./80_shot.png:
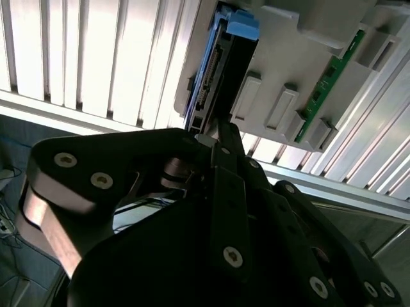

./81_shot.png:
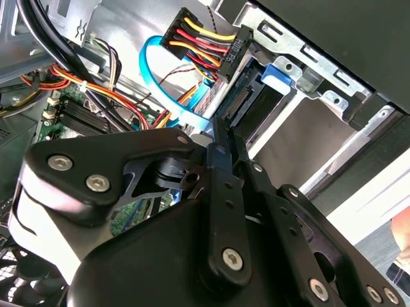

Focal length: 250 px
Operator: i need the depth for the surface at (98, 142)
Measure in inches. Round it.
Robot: 3 inches
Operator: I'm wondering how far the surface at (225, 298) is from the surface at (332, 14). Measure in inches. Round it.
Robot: 5 inches
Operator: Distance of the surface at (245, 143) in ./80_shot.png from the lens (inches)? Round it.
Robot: 14 inches
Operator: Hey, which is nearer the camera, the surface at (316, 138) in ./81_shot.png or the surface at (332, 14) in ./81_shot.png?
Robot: The surface at (332, 14) in ./81_shot.png
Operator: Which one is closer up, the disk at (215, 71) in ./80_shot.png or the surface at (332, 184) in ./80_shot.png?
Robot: The disk at (215, 71) in ./80_shot.png
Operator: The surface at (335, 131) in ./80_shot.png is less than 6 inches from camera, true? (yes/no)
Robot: No
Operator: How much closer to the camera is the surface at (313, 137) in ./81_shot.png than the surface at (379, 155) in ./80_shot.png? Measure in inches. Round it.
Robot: 6 inches
